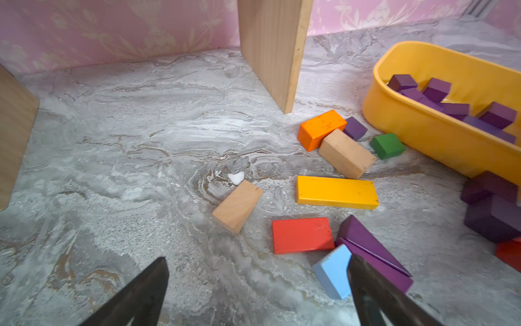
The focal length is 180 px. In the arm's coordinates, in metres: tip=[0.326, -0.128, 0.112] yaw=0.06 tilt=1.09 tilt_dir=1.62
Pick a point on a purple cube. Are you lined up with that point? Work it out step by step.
Purple cube: at (437, 90)
Where the gripper would land, going straight down: (255, 280)
Error right in the image ≈ 0.282 m
Error up in the image ≈ 0.236 m
Image right, in the arm's axes = (cos(yaw), sin(yaw)) = (cos(0.06), sin(0.06)) = (0.998, 0.060)
Image up, in the arm's axes = (-sin(yaw), cos(yaw)) = (-0.060, 0.998)
Move = error right × image right + error up × image up = 0.282 × (0.998, 0.060) + 0.236 × (-0.060, 0.998) = (0.267, 0.252) m
Goal = tip + move = (0.326, -0.128) + (0.267, 0.252) = (0.593, 0.124) m
Distance to move = √(0.267² + 0.252²) = 0.367 m
Lined up (within 0.02 m)? 0.367 ≥ 0.02, so no
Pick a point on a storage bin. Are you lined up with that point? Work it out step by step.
Storage bin: at (471, 151)
Where the gripper would land, going straight down: (255, 280)
Error right in the image ≈ 0.244 m
Error up in the image ≈ 0.115 m
Image right, in the arm's axes = (cos(yaw), sin(yaw)) = (cos(0.06), sin(0.06)) = (0.998, 0.060)
Image up, in the arm's axes = (-sin(yaw), cos(yaw)) = (-0.060, 0.998)
Move = error right × image right + error up × image up = 0.244 × (0.998, 0.060) + 0.115 × (-0.060, 0.998) = (0.237, 0.129) m
Goal = tip + move = (0.326, -0.128) + (0.237, 0.129) = (0.563, 0.001) m
Distance to move = √(0.237² + 0.129²) = 0.270 m
Lined up (within 0.02 m)? 0.270 ≥ 0.02, so no
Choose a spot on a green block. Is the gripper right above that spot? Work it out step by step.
Green block: at (386, 144)
Where the gripper would land, going straight down: (255, 280)
Error right in the image ≈ 0.175 m
Error up in the image ≈ 0.147 m
Image right, in the arm's axes = (cos(yaw), sin(yaw)) = (cos(0.06), sin(0.06)) = (0.998, 0.060)
Image up, in the arm's axes = (-sin(yaw), cos(yaw)) = (-0.060, 0.998)
Move = error right × image right + error up × image up = 0.175 × (0.998, 0.060) + 0.147 × (-0.060, 0.998) = (0.166, 0.157) m
Goal = tip + move = (0.326, -0.128) + (0.166, 0.157) = (0.492, 0.029) m
Distance to move = √(0.166² + 0.157²) = 0.228 m
Lined up (within 0.02 m)? 0.228 ≥ 0.02, so no
